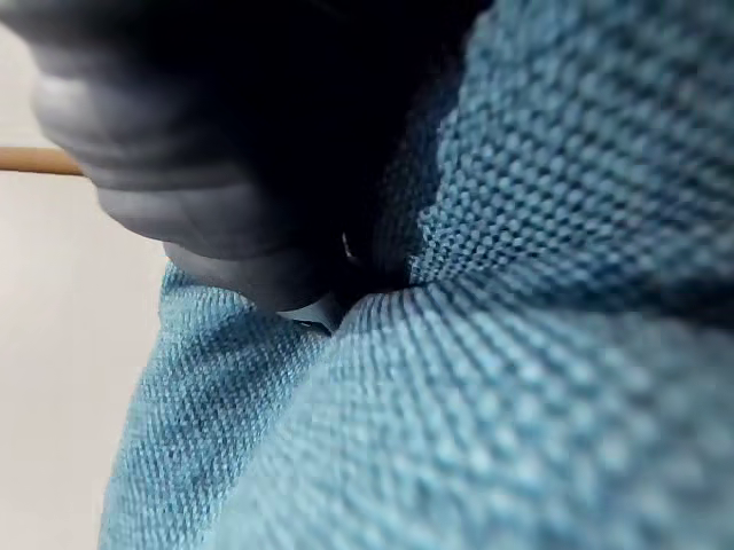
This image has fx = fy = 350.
the cushion at pixel (516, 345) depth (from camera) (millimeters) = 45
the spot at (449, 158) depth from viewpoint (millimeters) = 52
the spot at (712, 99) depth (from camera) (millimeters) = 33
the spot at (708, 139) observed depth (millimeters) = 35
the spot at (362, 383) distance from lens (millimeters) = 56
the cushion at pixel (516, 345)–the spot at (708, 139) distance (millimeters) = 29
Euclidean distance the spot at (362, 383) to the spot at (169, 144) (millimeters) = 44
